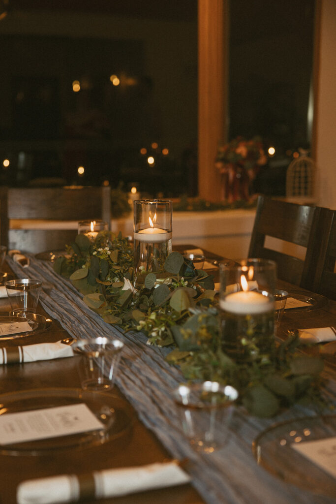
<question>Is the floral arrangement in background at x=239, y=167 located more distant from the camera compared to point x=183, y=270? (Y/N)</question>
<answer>Y</answer>
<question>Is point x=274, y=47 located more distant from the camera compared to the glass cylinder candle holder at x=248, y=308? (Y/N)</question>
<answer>Y</answer>
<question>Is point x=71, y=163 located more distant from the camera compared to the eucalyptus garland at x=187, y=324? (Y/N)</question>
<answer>Y</answer>
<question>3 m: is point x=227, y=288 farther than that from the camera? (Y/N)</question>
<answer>N</answer>
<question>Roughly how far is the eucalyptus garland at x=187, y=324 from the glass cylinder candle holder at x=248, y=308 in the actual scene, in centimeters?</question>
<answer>13.8 cm</answer>
